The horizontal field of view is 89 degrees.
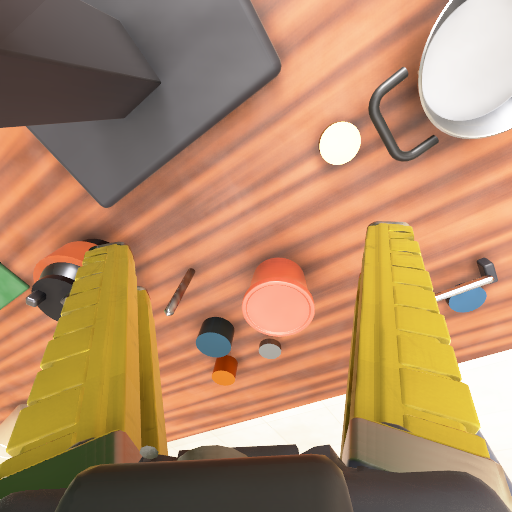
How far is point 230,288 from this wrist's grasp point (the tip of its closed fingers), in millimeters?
275

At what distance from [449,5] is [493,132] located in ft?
0.365

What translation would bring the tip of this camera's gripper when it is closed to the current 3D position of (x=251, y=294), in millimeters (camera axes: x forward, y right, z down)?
(179, -2, 43)

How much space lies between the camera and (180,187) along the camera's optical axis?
339 millimetres

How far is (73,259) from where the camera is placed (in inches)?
13.08

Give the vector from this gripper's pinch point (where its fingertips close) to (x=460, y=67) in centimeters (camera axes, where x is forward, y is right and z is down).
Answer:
(9.0, 19.0, -17.7)

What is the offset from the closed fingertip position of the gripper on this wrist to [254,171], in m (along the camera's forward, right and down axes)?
(0.173, 0.002, -0.109)

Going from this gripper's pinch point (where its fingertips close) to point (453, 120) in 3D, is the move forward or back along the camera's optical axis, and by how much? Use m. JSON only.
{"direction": "forward", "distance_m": 0.110}

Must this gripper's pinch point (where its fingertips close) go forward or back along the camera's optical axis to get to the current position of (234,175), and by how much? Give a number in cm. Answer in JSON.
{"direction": "forward", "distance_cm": 17.8}

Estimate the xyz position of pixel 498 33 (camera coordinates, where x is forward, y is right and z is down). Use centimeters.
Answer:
(22.3, 20.9, -19.1)

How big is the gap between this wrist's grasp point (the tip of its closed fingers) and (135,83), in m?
0.203

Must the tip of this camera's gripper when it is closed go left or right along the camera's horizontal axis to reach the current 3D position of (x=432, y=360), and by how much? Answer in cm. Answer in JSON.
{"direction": "right", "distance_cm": 4.7}

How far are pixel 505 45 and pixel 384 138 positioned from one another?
118mm

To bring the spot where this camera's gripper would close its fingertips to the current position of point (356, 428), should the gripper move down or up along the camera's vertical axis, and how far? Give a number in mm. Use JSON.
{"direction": "down", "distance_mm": 29}

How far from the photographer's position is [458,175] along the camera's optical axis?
301mm

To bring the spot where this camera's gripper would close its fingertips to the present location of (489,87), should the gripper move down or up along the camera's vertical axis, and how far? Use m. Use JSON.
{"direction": "up", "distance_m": 0.162}

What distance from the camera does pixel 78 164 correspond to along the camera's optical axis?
31.5 cm

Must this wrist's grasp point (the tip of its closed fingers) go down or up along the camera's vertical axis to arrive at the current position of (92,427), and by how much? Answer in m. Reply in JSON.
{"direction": "down", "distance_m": 0.033}

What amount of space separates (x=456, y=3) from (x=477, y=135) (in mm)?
105

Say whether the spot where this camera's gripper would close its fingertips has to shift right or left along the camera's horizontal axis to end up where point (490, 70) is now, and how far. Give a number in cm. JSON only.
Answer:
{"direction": "right", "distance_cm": 21.7}
